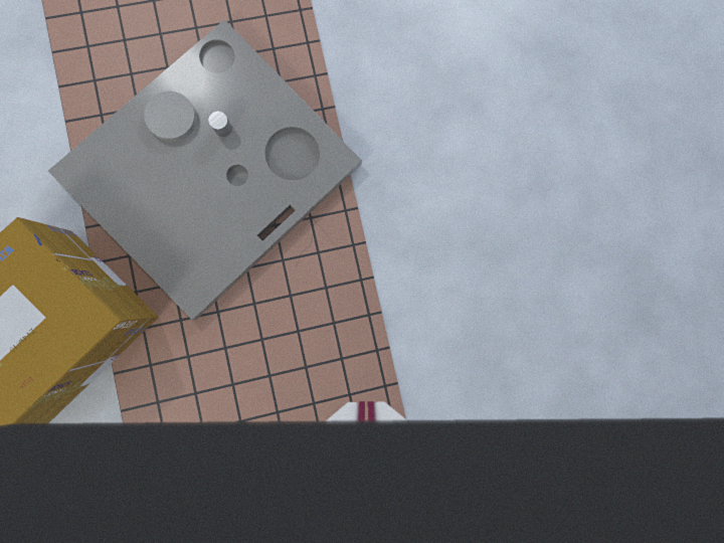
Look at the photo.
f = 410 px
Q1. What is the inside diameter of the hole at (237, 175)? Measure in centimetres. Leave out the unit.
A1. 1.8

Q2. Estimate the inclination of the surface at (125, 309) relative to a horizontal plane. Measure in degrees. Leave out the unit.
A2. 90

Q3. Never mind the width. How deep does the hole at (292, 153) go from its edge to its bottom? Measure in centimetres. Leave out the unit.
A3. 0.5

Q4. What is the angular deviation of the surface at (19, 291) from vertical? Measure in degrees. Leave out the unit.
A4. 90

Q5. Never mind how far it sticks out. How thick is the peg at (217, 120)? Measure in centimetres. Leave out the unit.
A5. 1.4

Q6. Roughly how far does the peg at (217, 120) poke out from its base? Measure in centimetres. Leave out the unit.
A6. 1.6

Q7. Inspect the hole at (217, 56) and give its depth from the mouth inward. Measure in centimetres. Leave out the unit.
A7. 0.4

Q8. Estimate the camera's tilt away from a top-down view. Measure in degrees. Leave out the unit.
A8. 5

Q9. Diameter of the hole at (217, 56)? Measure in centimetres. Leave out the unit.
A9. 2.9

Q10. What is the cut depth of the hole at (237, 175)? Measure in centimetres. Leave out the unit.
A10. 0.7

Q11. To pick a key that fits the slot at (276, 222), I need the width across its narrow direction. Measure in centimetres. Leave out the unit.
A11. 0.7

